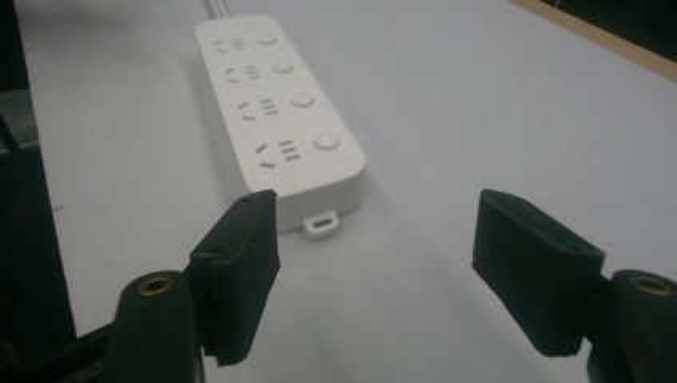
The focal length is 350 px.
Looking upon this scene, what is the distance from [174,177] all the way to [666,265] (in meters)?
0.298

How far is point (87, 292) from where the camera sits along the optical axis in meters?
0.167

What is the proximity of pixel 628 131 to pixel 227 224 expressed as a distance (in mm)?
334

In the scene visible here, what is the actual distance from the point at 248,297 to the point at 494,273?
0.205 ft

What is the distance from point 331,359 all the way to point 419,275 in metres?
0.063

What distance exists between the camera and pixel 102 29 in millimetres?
327

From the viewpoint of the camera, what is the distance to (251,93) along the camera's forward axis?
0.228 metres

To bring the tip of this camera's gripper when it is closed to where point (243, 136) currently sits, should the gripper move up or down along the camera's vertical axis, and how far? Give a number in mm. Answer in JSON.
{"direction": "up", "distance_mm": 38}

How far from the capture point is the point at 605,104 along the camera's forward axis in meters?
0.302

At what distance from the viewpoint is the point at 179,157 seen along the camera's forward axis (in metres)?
0.230

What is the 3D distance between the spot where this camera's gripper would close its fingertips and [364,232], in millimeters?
90

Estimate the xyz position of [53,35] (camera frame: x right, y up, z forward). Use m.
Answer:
(-0.258, 0.141, 0.313)

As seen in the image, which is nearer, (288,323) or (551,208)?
(288,323)

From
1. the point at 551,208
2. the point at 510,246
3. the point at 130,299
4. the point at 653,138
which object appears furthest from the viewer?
the point at 653,138

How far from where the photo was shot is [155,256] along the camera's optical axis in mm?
182

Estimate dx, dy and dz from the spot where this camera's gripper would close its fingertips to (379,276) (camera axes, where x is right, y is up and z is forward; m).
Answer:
(0.013, -0.039, 0.071)

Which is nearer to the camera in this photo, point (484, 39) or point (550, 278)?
point (550, 278)

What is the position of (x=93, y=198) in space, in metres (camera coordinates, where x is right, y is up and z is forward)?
(-0.144, -0.004, 0.203)

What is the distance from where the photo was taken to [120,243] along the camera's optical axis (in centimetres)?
18.5

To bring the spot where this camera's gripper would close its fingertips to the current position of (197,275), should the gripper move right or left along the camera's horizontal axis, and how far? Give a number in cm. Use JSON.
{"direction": "left", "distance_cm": 3.6}

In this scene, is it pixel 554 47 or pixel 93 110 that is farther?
pixel 554 47

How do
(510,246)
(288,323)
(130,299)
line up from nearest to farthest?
(130,299) → (510,246) → (288,323)

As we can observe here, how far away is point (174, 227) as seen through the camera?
19.5cm

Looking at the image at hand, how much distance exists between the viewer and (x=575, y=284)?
0.068 meters

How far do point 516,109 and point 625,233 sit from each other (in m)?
0.125

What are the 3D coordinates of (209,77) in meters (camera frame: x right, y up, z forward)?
(-0.088, 0.078, 0.237)

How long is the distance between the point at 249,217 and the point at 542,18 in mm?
474
